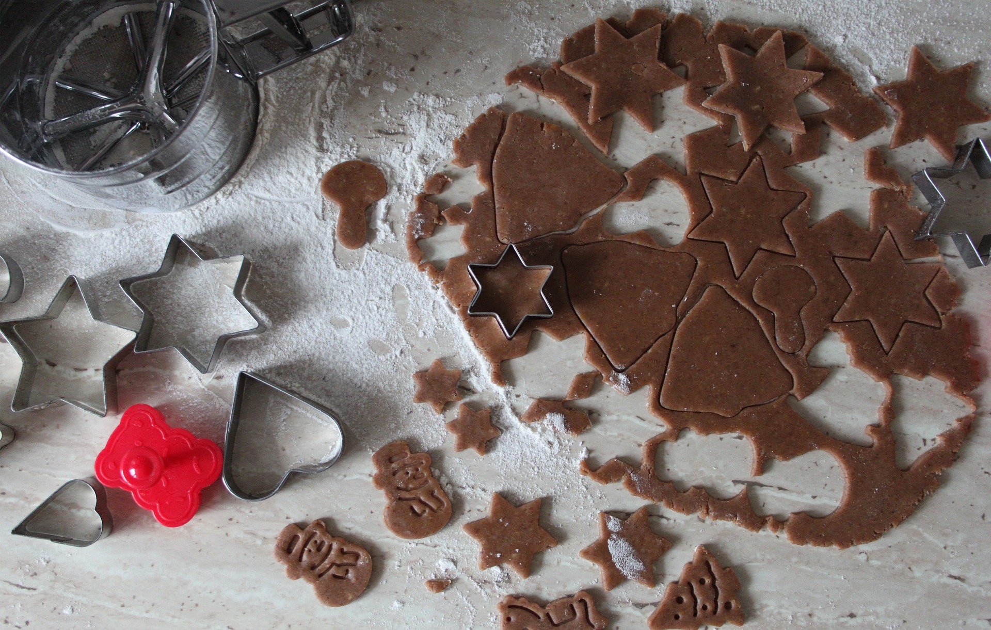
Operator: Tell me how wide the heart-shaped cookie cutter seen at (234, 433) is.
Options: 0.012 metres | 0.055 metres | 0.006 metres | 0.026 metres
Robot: 0.055 metres
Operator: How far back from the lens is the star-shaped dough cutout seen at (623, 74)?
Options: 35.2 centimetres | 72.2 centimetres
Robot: 35.2 centimetres
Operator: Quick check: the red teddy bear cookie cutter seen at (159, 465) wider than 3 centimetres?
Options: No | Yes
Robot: Yes
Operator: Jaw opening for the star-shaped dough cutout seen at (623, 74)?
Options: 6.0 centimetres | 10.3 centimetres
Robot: 6.0 centimetres
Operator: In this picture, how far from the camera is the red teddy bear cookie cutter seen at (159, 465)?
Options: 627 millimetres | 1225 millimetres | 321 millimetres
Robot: 321 millimetres
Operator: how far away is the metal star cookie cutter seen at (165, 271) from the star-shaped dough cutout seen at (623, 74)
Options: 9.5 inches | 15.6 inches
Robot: 9.5 inches
